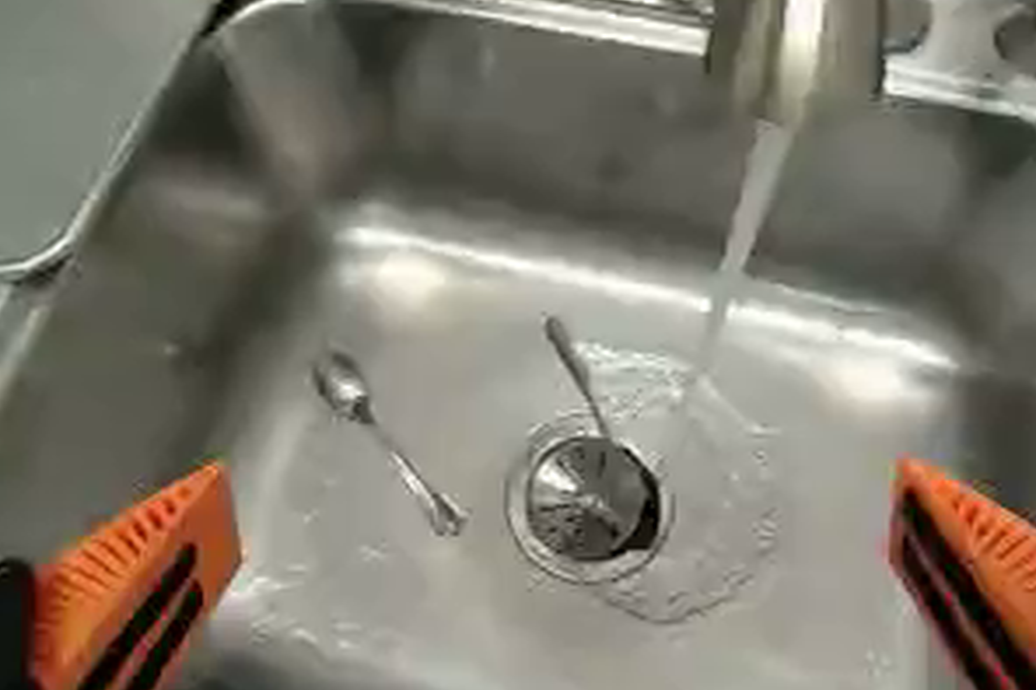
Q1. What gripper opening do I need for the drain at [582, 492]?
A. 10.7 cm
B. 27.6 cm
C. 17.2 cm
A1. A

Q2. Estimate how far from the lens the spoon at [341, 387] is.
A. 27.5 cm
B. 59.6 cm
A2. B

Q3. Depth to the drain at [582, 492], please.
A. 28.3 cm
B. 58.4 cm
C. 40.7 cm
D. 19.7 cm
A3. B

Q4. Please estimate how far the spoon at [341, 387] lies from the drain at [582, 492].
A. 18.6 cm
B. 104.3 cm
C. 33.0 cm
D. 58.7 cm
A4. A

